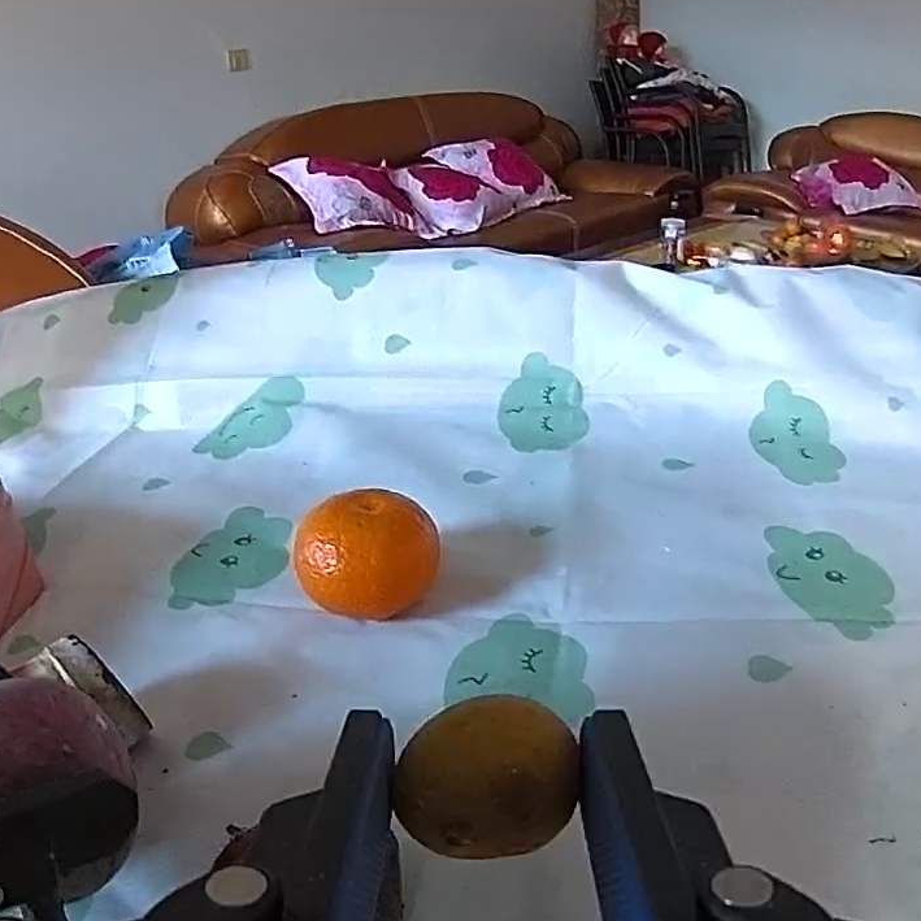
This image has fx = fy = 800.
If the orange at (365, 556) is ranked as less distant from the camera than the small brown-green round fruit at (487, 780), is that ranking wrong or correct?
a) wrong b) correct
a) wrong
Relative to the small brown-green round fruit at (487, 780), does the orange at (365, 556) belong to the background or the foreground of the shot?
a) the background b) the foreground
a) the background
